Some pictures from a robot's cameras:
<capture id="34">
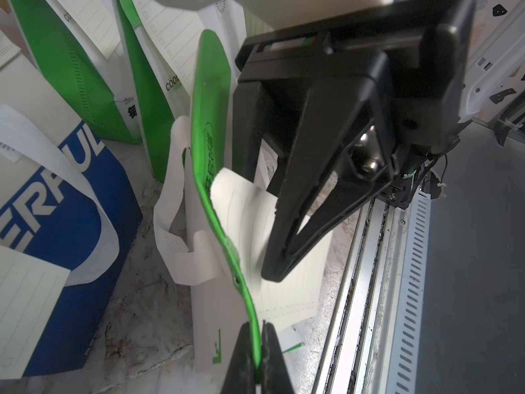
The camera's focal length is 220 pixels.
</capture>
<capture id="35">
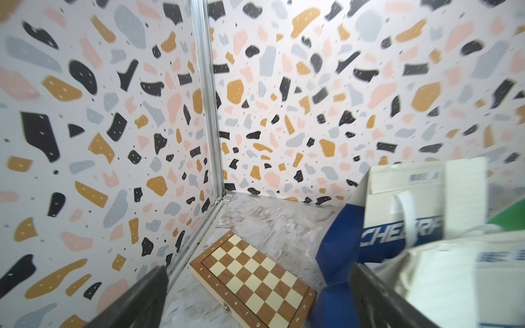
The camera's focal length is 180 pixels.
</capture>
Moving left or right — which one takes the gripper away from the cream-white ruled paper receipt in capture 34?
right
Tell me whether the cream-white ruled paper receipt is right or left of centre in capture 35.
right
